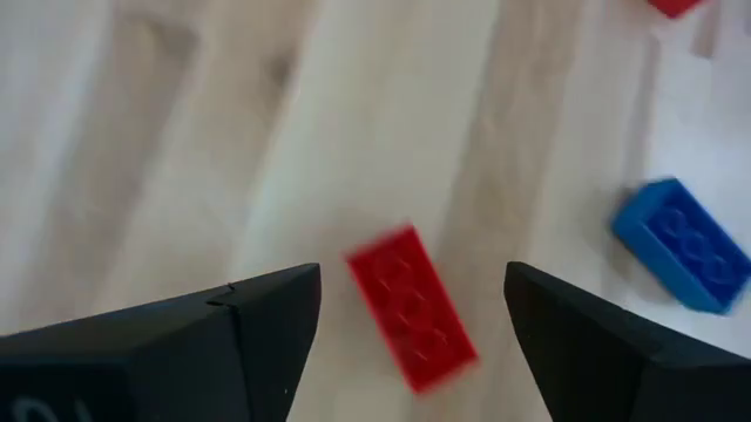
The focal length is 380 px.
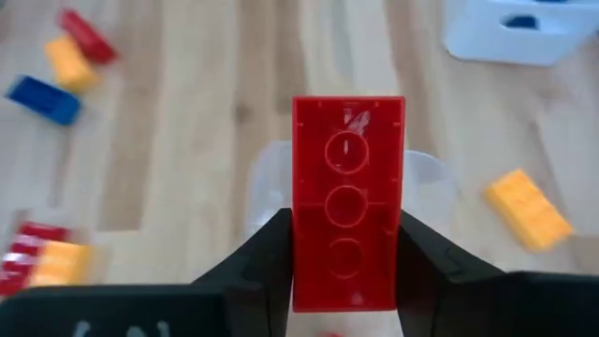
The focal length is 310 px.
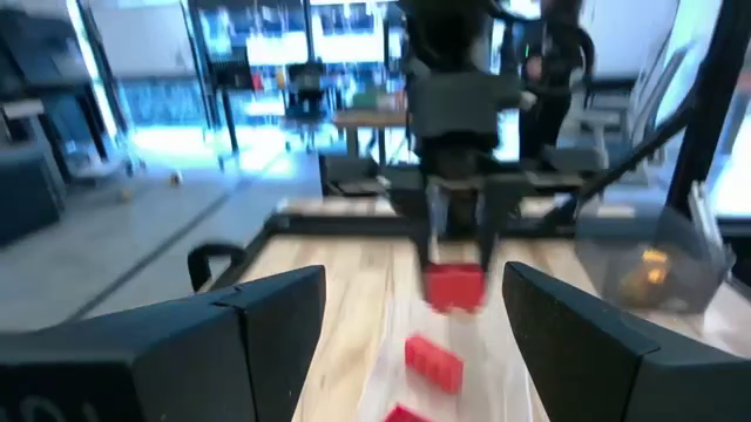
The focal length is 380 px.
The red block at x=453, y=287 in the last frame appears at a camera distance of two hundred fifty-two millimetres.
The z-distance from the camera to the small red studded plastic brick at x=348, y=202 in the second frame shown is ninety-one millimetres.
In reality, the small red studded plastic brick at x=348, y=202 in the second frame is thirty-two millimetres wide.
